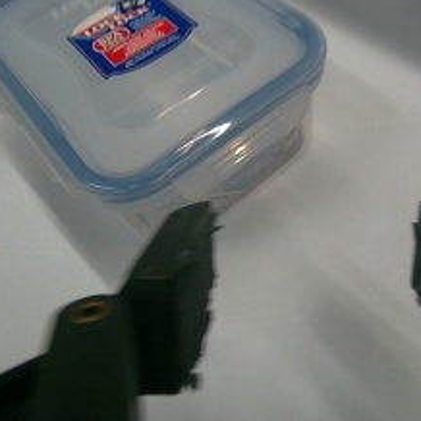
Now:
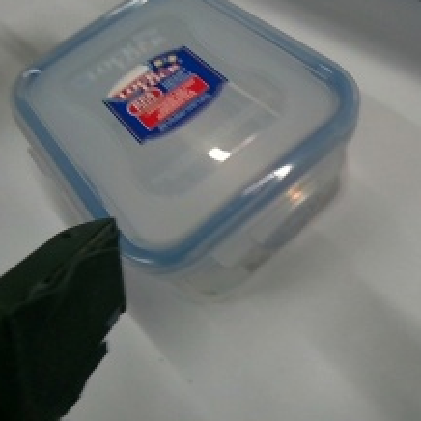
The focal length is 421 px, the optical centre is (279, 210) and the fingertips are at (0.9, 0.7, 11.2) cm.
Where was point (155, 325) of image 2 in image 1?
[103, 261]
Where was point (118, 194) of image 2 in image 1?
[79, 124]
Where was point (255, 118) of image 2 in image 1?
[223, 60]
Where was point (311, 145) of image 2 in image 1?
[279, 86]
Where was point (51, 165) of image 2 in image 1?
[7, 96]
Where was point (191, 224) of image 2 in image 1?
[154, 155]
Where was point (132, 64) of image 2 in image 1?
[99, 5]
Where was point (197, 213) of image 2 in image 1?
[161, 144]
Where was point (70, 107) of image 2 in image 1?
[31, 41]
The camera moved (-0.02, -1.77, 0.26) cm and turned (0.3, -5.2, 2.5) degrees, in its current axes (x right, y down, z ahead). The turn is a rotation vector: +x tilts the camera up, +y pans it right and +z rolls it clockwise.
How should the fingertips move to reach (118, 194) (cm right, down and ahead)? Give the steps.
In image 1: (79, 124)
Lens distortion: small
Corrected for the turn = (79, 124) rotated by (-0.3, 5.2, -2.5) degrees = (121, 137)
Shift in y = 137 - 194 = -57 px
Pixels from centre = 137 - 210 = -73 px
Depth = (focal length * move down - pixels from centre * move ahead) / shift = (421 * (-1.77) - (-73) * 0.26) / (-57) = (-745.17 - (-18.98)) / (-57) = -726.19 / (-57) = 12.7 cm
Right of the camera = (x - centre x) * depth / focal length = (118 - 279) * 12.7 / 421 = -4.9 cm
Down from the camera = (y - centre y) * depth / focal length = (194 - 210) * 12.7 / 421 = -0.5 cm
Offset = (right, down, depth) - fingertips = (-4.9, -0.5, 12.7) - (0.9, 0.7, 11.2) = (-5.8, -1.2, 1.5) cm
Is that point where the fingertips would close? no
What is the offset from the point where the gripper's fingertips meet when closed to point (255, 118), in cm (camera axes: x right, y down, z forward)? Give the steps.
In image 1: (223, 60)
Lens distortion: small
Corrected for the turn = (223, 60) rotated by (-0.3, 5.2, -2.5) degrees = (255, 65)
Shift in y = 65 - 118 = -53 px
Pixels from centre = 65 - 210 = -145 px
Depth = (focal length * move down - pixels from centre * move ahead) / shift = (421 * (-1.77) - (-145) * 0.26) / (-53) = (-745.17 - (-37.7)) / (-53) = -707.47 / (-53) = 13.3 cm
Right of the camera = (x - centre x) * depth / focal length = (255 - 279) * 13.3 / 421 = -0.8 cm
Down from the camera = (y - centre y) * depth / focal length = (118 - 210) * 13.3 / 421 = -2.9 cm
Offset = (right, down, depth) - fingertips = (-0.8, -2.9, 13.3) - (0.9, 0.7, 11.2) = (-1.7, -3.6, 2.1) cm
Is that point where the fingertips would close? no
